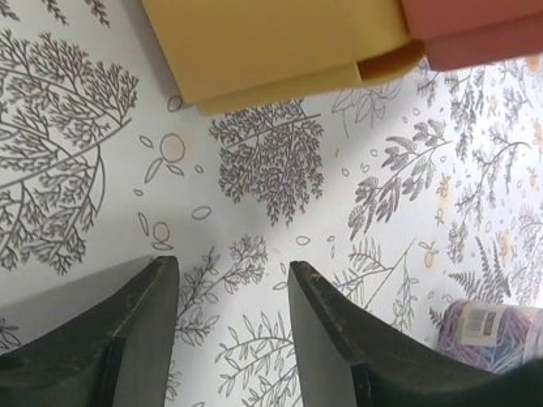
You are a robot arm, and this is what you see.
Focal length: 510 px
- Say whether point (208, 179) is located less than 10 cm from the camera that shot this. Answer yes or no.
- No.
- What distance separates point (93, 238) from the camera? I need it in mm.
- Roughly 135 mm.
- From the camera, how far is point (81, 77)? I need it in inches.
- I'd say 5.3 in.
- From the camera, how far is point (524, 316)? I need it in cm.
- It's about 26.6 cm away.
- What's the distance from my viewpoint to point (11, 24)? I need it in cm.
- Maybe 12.0 cm.
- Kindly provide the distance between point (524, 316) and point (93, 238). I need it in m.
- About 0.225 m.
